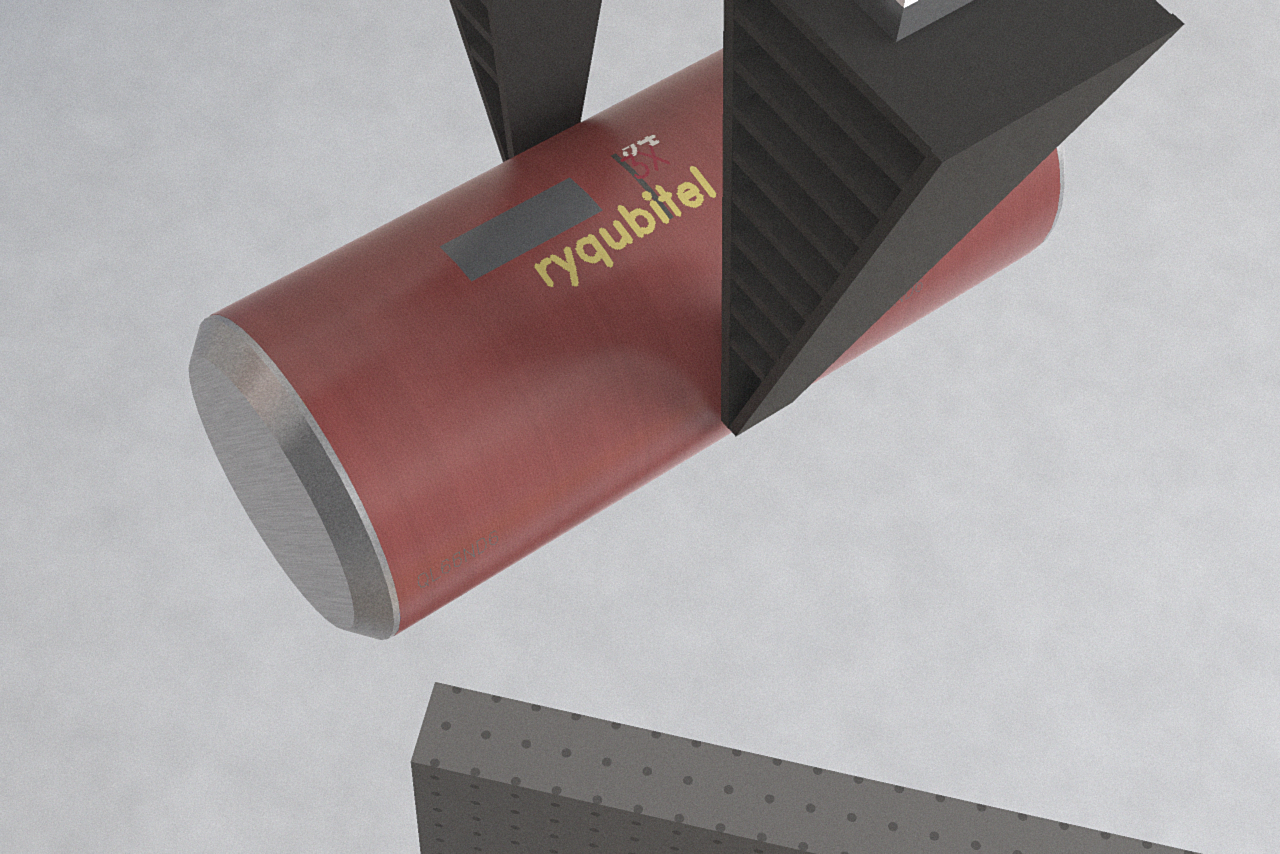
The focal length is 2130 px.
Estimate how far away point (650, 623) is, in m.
1.783
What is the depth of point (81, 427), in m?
1.861
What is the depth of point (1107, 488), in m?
1.876
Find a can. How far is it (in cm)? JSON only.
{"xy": [509, 357], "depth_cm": 29.3}
